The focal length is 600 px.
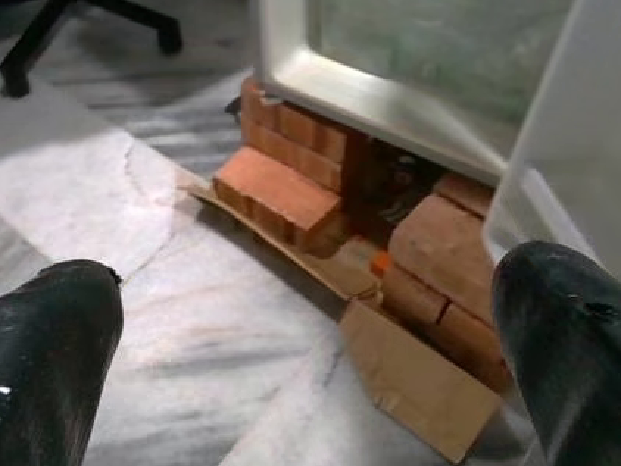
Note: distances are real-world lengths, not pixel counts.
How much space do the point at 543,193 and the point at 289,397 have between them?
19.17 inches

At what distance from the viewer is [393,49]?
86.0 centimetres

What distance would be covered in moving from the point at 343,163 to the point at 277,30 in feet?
0.74

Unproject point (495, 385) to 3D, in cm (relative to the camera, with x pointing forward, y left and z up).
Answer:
(82.2, -25.2, -21.1)

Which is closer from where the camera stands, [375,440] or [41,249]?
[375,440]

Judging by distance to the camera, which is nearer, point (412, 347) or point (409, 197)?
point (412, 347)

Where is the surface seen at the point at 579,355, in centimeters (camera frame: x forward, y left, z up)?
(7.5, -3.3, -1.5)

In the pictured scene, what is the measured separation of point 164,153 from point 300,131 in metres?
0.35

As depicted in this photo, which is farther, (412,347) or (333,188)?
(333,188)

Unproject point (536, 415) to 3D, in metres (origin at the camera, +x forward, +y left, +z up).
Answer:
(0.089, -0.033, -0.027)

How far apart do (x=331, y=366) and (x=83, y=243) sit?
0.49 m

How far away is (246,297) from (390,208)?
302 millimetres

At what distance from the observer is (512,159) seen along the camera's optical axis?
0.56m

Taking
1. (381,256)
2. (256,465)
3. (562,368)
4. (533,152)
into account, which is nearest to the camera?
(562,368)

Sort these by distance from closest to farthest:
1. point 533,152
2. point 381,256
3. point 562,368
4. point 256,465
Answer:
point 562,368 → point 533,152 → point 256,465 → point 381,256

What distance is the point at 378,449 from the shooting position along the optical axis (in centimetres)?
81.1

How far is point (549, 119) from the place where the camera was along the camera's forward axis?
518mm

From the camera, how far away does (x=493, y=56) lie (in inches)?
30.98

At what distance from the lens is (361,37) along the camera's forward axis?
87.5 centimetres

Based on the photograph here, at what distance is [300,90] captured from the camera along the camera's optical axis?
0.88 m

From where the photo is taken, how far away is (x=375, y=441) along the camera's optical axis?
818mm

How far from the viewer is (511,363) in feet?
0.32
